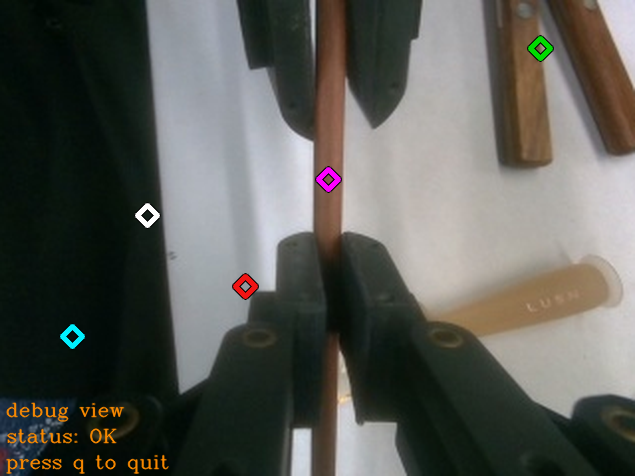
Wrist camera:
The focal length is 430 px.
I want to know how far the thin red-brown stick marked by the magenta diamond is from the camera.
9.0 centimetres
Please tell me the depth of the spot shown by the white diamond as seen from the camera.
18.4 centimetres
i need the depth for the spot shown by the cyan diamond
17.1 centimetres
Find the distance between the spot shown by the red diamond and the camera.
16.1 centimetres
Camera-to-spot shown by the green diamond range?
17.5 centimetres
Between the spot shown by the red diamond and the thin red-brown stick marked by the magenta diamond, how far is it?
8.3 centimetres
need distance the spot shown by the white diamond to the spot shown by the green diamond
17.5 centimetres
